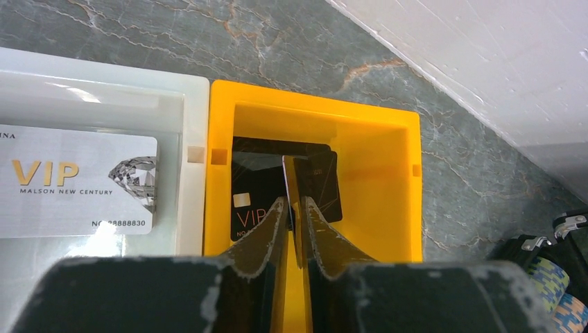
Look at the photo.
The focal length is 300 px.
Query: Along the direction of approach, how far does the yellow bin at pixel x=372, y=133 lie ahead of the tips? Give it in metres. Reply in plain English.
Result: The gripper's remaining advance to be level with the yellow bin at pixel x=372, y=133 is 0.052 m.
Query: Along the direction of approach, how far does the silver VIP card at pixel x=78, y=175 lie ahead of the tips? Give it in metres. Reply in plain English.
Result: The gripper's remaining advance to be level with the silver VIP card at pixel x=78, y=175 is 0.014 m.
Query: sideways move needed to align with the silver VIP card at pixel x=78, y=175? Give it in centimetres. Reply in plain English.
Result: To be in line with the silver VIP card at pixel x=78, y=175, the fingertips should slide 11.1 cm to the left.
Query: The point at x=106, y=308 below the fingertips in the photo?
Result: Yes.
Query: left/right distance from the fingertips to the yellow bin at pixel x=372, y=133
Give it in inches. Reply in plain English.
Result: Laterally, the yellow bin at pixel x=372, y=133 lies away from the gripper tips by 1.9 in to the right.
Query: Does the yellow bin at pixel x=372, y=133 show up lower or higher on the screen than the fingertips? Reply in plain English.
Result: In the shot, the yellow bin at pixel x=372, y=133 appears higher than the fingertips.
